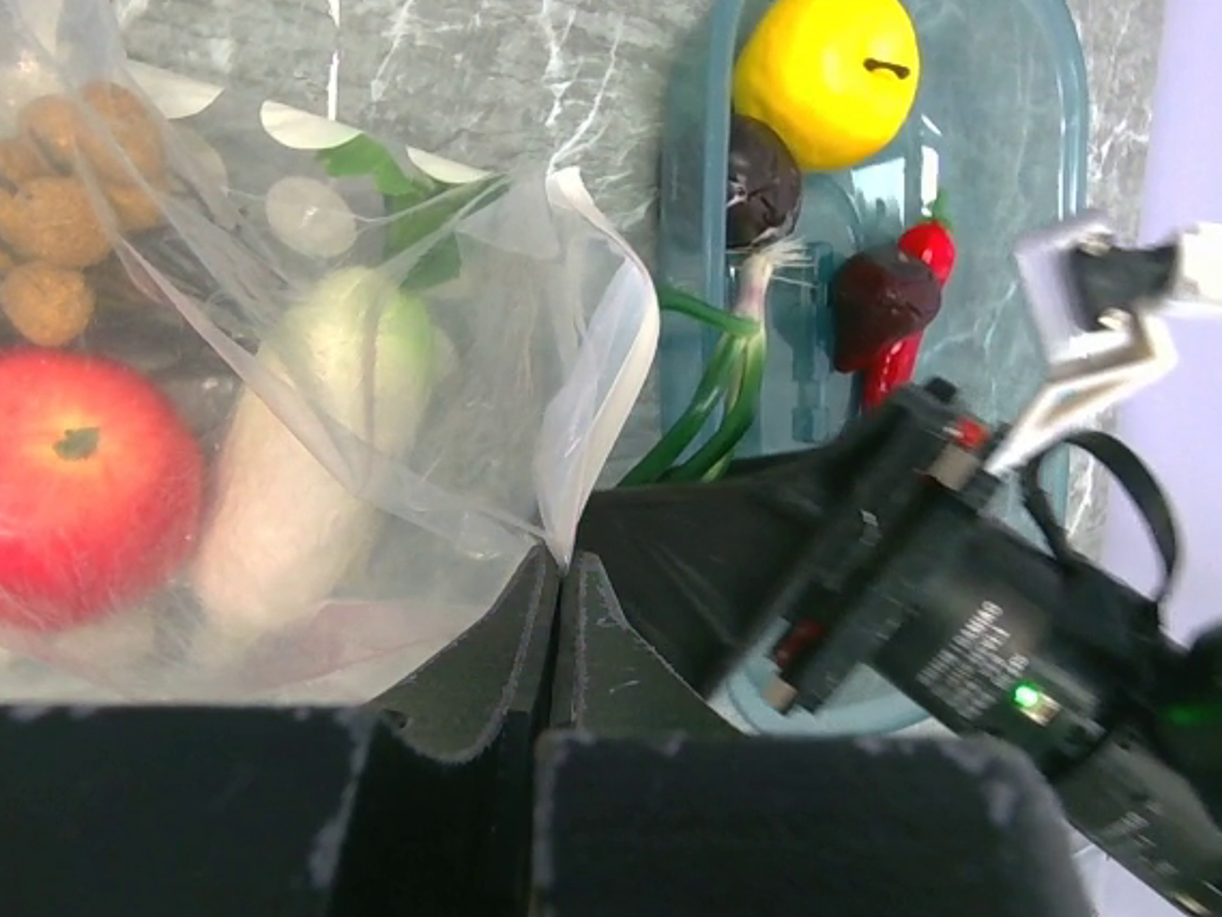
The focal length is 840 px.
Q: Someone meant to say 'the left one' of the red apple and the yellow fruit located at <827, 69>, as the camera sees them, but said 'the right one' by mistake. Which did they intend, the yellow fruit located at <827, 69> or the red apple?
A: the red apple
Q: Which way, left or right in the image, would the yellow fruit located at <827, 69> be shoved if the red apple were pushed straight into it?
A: right
